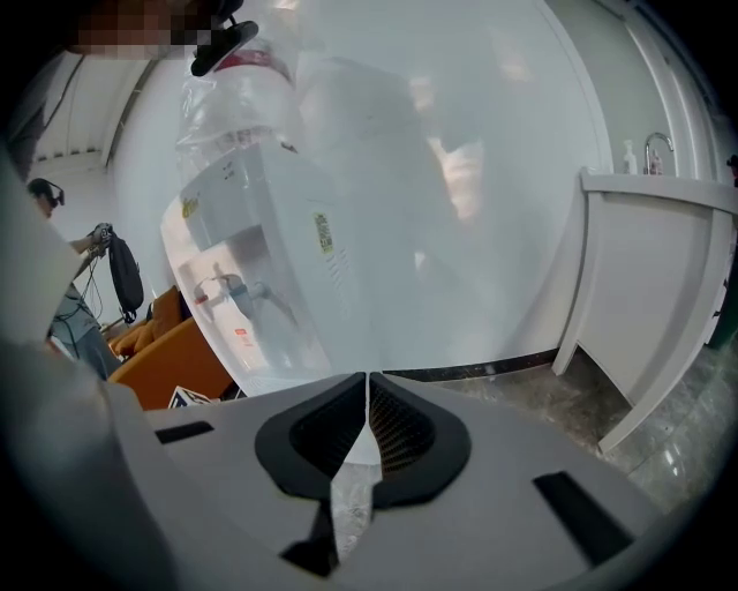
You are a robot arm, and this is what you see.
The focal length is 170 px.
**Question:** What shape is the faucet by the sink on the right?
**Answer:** a curved, hook-like arch

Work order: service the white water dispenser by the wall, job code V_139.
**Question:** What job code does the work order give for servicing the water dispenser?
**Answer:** The job code is V_139.

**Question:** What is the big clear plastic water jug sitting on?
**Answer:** on the white water dispenser

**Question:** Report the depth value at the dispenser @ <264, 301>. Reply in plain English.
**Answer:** 246 mm, roughly.

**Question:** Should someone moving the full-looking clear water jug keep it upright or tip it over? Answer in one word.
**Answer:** Upright

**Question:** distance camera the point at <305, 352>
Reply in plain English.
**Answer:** Somewhere near 272 mm.

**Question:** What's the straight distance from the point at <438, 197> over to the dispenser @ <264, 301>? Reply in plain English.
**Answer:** It's about 469 mm.

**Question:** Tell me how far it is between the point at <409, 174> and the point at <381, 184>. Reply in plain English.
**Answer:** Looks like 81 mm.

